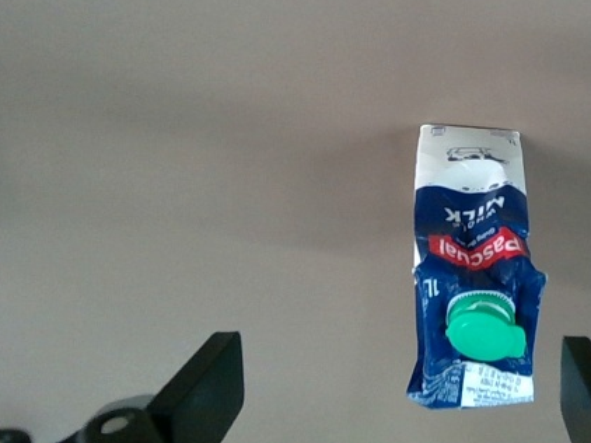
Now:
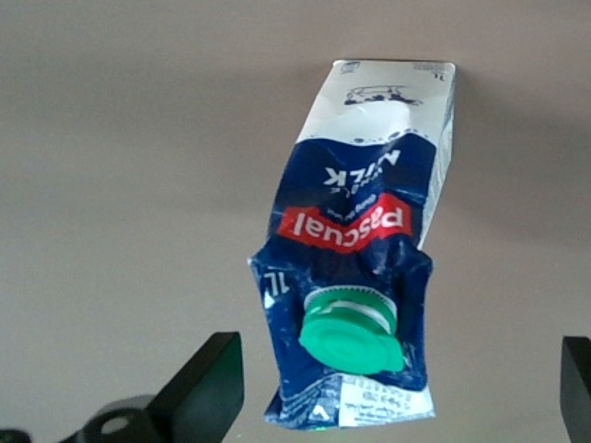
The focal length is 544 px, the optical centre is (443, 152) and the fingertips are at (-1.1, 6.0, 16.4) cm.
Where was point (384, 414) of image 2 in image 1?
[497, 396]
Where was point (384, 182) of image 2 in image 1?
[499, 219]
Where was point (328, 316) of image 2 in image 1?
[473, 311]
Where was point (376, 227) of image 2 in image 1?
[500, 251]
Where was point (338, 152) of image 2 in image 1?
[451, 196]
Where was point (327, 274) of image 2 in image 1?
[468, 282]
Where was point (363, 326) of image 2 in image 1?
[500, 319]
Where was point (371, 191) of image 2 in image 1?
[490, 225]
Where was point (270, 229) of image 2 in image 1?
[423, 248]
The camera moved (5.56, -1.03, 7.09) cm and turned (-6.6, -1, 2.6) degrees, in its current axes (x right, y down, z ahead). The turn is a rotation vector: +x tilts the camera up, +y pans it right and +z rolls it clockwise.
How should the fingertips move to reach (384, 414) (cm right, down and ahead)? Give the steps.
Match in image 1: (497, 396)
Lens distortion: small
With the camera's turn undone = (497, 396) rotated by (6.6, 1, -2.6) degrees = (513, 322)
Disparity in x = 513 - 384 = 129 px
Pixels from centre = 513 - 443 = 70 px
Depth = (focal length × move right - pixels from centre × move ahead) / disparity = (544 × 5.56 - 70 × 7.09) / 129 = (3024.64 - 496.3) / 129 = 2528.34 / 129 = 19.6 cm
Right of the camera = (x - centre x) × depth / focal length = (384 - 443) × 19.6 / 544 = -2.1 cm
Down from the camera = (y - centre y) × depth / focal length = (414 - 152) × 19.6 / 544 = 9.4 cm
Offset = (right, down, depth) - fingertips = (-2.1, 9.4, 19.6) - (-1.1, 6.0, 16.4) = (-1.0, 3.4, 3.2) cm
Between the fingers? no
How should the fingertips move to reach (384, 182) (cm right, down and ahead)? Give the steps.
Match in image 1: (499, 219)
Lens distortion: small
With the camera's turn undone = (499, 219) rotated by (6.6, 1, -2.6) degrees = (510, 153)
Disparity in x = 510 - 384 = 126 px
Pixels from centre = 510 - 443 = 67 px
Depth = (focal length × move right - pixels from centre × move ahead) / disparity = (544 × 5.56 - 67 × 7.09) / 126 = (3024.64 - 475.03) / 126 = 2549.61 / 126 = 20.2 cm
Right of the camera = (x - centre x) × depth / focal length = (384 - 443) × 20.2 / 544 = -2.2 cm
Down from the camera = (y - centre y) × depth / focal length = (182 - 152) × 20.2 / 544 = 1.1 cm
Offset = (right, down, depth) - fingertips = (-2.2, 1.1, 20.2) - (-1.1, 6.0, 16.4) = (-1.1, -4.9, 3.8) cm
Between the fingers? no
